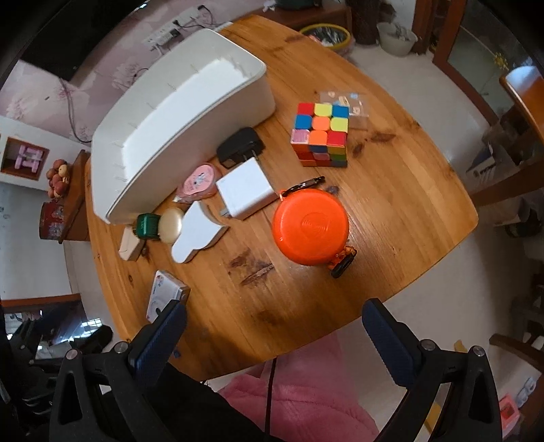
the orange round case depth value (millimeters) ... 192
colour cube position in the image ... column 321, row 134
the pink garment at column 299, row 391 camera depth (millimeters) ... 274
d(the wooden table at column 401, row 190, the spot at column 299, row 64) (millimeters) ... 251
